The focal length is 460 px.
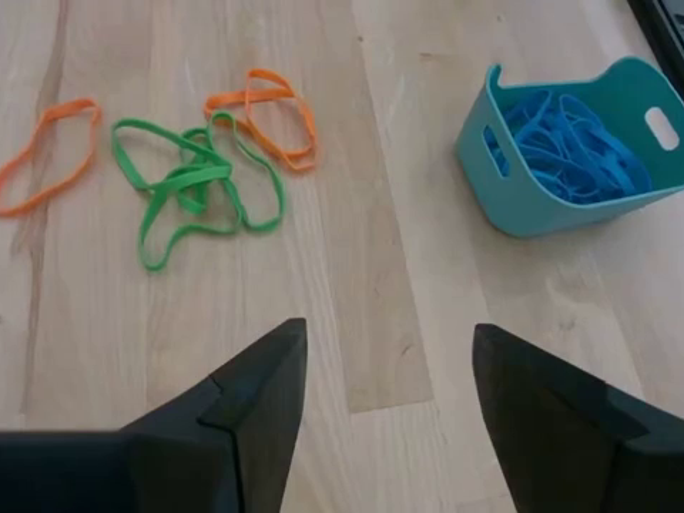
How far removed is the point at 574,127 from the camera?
1.026 feet

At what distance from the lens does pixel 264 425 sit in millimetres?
69

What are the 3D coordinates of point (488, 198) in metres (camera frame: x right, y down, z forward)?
(0.091, -0.036, 0.286)

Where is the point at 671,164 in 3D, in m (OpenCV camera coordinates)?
(0.226, -0.063, 0.310)

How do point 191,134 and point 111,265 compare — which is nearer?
point 111,265

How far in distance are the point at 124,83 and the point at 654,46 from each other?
46.0 centimetres

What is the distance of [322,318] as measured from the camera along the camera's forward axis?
0.24 metres

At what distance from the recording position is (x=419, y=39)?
352mm

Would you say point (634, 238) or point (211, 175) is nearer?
point (211, 175)

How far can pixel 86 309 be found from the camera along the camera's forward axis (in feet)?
0.71

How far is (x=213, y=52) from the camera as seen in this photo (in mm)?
296

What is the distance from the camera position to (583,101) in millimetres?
326

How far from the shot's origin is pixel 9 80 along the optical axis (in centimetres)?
25.2

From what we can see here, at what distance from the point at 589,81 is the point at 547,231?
0.12 metres

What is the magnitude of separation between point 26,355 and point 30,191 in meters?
0.08

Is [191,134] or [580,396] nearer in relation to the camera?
[580,396]

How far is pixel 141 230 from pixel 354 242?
4.46 inches
